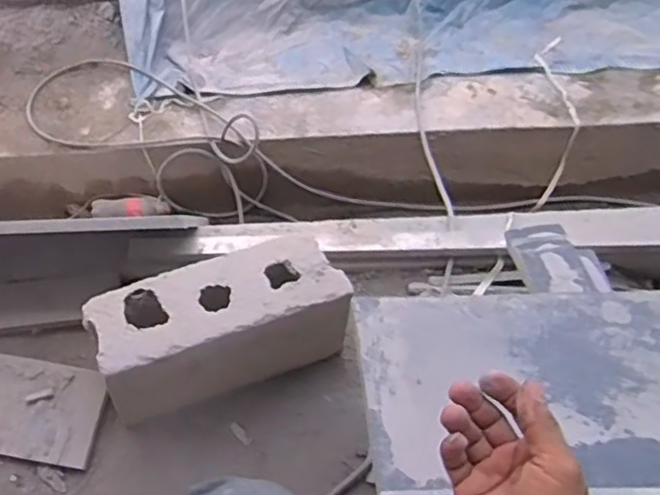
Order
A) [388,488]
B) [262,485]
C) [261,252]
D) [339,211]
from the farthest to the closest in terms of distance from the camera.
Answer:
[339,211] > [261,252] > [388,488] > [262,485]

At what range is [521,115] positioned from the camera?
153.5cm

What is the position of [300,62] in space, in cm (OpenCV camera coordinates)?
(-8.5, -44.6, 160.9)

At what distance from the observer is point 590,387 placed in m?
0.78

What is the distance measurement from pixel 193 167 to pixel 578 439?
99.8 cm

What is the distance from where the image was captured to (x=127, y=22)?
1.58 metres

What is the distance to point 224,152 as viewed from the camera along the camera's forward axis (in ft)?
4.64

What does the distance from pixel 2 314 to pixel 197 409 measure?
1.341 ft

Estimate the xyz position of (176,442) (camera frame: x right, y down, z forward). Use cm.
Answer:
(-24.6, 31.4, 94.5)

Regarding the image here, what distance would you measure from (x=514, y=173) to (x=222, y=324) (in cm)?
92.0

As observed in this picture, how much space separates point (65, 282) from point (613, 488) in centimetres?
88.0

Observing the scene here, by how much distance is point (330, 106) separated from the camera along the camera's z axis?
59.05 inches

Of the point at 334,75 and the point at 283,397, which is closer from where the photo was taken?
the point at 283,397

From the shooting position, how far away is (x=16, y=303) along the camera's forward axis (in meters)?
1.05

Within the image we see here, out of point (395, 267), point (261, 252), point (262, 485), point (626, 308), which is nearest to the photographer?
point (262, 485)

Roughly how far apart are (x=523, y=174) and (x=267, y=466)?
3.116 feet

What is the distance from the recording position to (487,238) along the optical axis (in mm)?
1193

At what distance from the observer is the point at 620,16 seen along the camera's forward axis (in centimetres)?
173.5

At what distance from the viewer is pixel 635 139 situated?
60.54 inches

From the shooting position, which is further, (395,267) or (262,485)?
(395,267)

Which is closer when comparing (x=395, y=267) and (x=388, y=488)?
(x=388, y=488)

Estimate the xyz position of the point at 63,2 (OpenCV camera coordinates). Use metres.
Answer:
(-0.701, -0.636, 1.617)

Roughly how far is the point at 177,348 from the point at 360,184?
2.574ft
